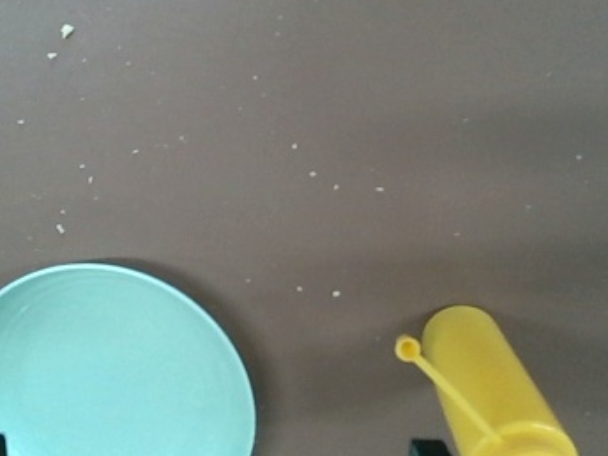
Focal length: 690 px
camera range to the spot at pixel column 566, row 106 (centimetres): 39.7
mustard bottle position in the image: column 501, row 414
